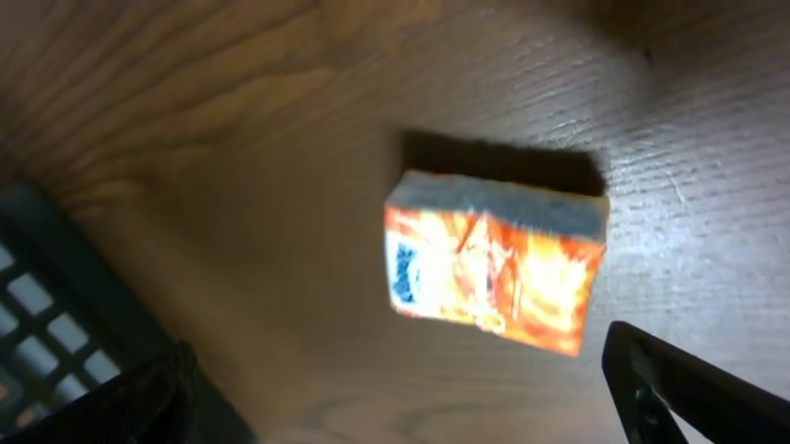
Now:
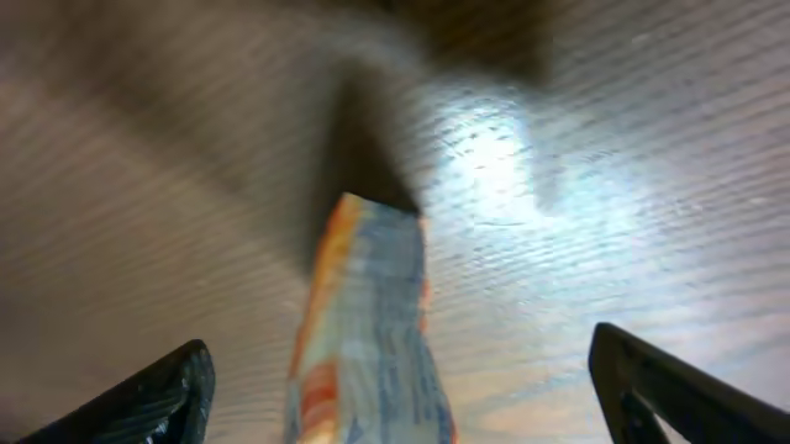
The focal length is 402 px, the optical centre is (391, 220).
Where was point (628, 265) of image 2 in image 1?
out of view
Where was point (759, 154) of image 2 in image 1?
out of view
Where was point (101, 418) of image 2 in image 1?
on the gripper
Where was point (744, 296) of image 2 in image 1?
out of view
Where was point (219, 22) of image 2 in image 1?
[513, 63]
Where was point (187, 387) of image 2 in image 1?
on the gripper
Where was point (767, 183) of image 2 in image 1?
out of view
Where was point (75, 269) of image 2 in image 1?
[316, 228]
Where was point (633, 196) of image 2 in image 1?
out of view
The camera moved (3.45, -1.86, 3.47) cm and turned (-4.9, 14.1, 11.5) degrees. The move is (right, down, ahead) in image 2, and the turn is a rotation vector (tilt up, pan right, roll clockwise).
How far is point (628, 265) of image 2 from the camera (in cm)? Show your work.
Same point in image 1: out of view, so can't triangulate
Estimated depth ≈ 12.2 cm
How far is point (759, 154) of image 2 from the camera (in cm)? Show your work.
Same point in image 1: out of view, so can't triangulate
Estimated depth ≈ 9.6 cm
